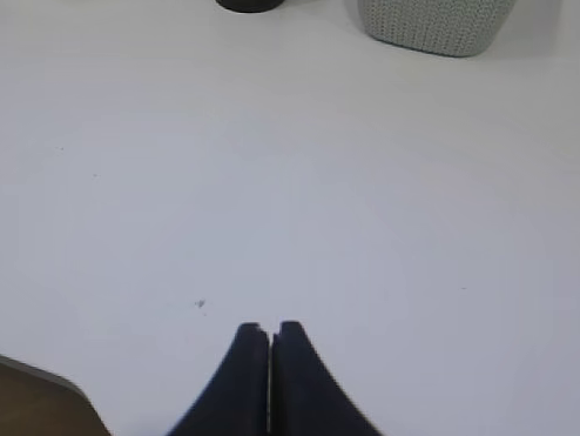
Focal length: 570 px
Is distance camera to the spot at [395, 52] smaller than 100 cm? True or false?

True.

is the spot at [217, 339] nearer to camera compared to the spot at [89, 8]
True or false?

True.

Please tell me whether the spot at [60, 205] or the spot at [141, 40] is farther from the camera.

The spot at [141, 40].

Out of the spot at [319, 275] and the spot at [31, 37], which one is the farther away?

The spot at [31, 37].

